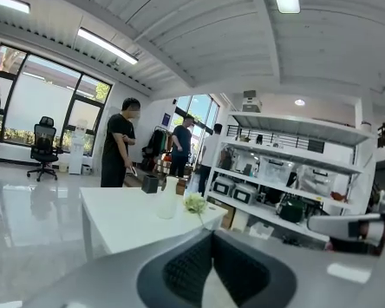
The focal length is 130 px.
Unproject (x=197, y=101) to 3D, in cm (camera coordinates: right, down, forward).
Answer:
(19.1, -250.6, 601.4)

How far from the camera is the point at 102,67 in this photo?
278.1 cm

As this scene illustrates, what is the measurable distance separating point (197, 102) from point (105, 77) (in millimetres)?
4049

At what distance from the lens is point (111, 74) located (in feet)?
9.86

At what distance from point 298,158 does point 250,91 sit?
1216mm

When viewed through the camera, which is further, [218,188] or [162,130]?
[162,130]

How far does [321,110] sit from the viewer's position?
4.36 metres

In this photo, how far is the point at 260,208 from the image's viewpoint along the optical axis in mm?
1451

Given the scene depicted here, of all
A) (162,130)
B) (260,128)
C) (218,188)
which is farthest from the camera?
(162,130)

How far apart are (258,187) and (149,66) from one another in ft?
11.45

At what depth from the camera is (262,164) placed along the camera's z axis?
55.07 inches

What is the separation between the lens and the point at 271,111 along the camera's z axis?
234.44 inches

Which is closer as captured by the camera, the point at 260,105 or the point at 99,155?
the point at 260,105

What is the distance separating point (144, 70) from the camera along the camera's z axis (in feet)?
9.53

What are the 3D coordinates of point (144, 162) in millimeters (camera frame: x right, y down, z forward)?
(-1464, 249, 3903)

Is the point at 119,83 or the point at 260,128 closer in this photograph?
the point at 260,128

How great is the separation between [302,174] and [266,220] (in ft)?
2.79

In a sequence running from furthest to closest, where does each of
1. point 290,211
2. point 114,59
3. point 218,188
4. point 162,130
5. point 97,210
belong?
point 162,130 > point 114,59 > point 218,188 > point 290,211 > point 97,210

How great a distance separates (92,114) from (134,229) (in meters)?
4.00

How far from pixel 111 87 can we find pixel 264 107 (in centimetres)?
666.9

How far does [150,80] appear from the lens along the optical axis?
345.1 cm

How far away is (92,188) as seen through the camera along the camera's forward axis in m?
0.68

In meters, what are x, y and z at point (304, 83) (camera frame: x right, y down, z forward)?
(1.781, -1.213, 1.562)
